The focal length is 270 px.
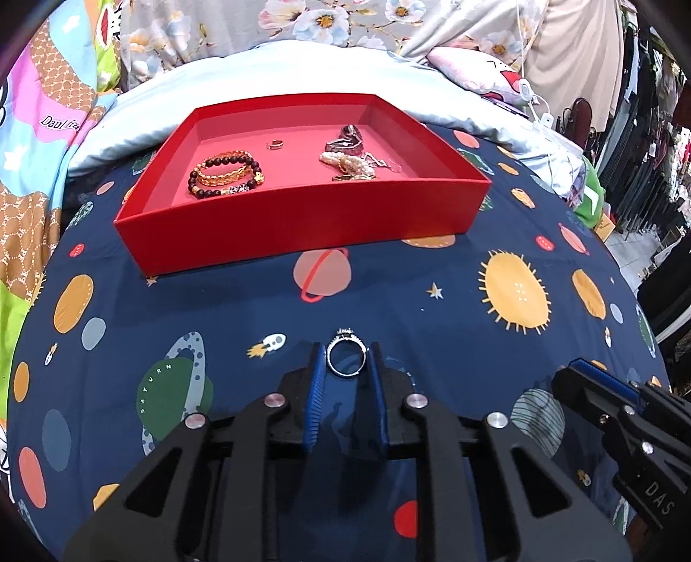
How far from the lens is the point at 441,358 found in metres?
0.132

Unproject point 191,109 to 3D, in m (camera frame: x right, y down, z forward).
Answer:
(-0.221, -0.247, 0.275)

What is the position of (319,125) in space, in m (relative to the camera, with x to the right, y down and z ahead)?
(-0.034, -0.207, 0.310)

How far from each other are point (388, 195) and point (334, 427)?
0.125 m

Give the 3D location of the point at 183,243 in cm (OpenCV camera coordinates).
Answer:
(-9.3, -2.2, 13.2)

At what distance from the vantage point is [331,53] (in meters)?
0.701

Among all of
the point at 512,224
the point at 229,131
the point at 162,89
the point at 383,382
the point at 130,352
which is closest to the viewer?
the point at 383,382

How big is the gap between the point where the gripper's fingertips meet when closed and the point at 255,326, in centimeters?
4.9

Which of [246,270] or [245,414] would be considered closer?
[245,414]

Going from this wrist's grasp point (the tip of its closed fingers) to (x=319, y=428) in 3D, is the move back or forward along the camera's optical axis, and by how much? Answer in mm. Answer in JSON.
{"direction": "back", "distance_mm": 24}

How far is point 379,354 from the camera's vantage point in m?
0.111

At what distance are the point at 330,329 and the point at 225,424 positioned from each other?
7.7cm

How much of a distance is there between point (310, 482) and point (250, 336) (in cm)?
7.9

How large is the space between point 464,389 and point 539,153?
565mm

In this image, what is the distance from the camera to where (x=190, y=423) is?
0.209 ft

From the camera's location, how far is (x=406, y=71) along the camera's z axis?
71.6 centimetres

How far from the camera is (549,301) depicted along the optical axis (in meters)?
0.163

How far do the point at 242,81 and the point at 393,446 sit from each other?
593 mm

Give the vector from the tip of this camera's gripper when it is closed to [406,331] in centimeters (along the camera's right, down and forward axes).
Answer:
(3.4, -0.7, 1.0)

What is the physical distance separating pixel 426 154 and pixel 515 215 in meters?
0.112

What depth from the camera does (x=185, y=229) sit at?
0.409 ft

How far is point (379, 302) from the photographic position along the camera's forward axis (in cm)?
15.1

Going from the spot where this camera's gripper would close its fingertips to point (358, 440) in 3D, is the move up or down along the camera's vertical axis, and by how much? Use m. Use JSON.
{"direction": "down", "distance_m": 0.037}

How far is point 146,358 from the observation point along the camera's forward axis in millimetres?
113

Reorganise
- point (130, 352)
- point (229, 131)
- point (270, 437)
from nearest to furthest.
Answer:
point (270, 437) < point (130, 352) < point (229, 131)

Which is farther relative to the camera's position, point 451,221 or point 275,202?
point 451,221

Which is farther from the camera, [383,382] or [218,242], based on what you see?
[218,242]
